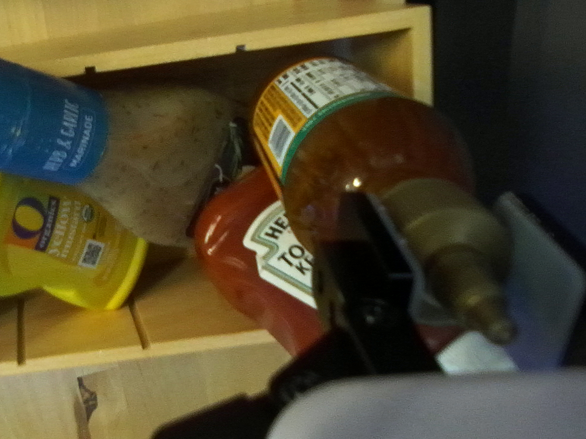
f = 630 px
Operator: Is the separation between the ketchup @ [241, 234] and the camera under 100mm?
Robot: No
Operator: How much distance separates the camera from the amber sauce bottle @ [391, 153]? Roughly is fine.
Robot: Around 183mm
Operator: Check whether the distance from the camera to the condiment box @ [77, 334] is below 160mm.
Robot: No
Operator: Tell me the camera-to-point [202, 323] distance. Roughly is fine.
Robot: Around 316mm
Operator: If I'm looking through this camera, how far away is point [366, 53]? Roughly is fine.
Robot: Around 303mm
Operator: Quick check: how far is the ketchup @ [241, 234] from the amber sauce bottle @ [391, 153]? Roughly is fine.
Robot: Around 119mm
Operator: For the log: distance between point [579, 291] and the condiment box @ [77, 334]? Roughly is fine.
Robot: Around 245mm
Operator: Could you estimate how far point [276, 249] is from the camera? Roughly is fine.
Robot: Around 283mm
